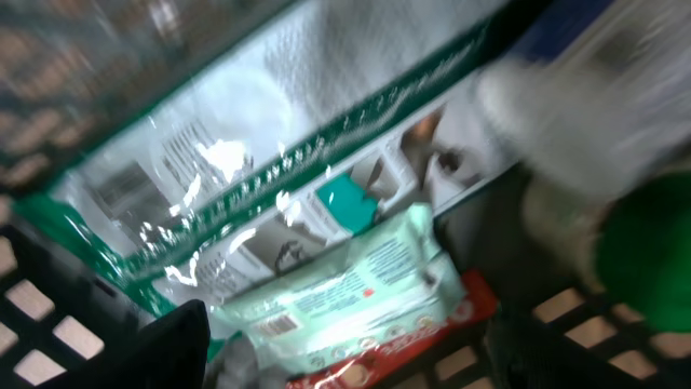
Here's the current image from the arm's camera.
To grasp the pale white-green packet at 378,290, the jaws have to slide right.
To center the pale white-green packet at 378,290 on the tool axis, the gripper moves 0.7in right and 2.3in down.
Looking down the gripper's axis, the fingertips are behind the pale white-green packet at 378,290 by 3.1in.
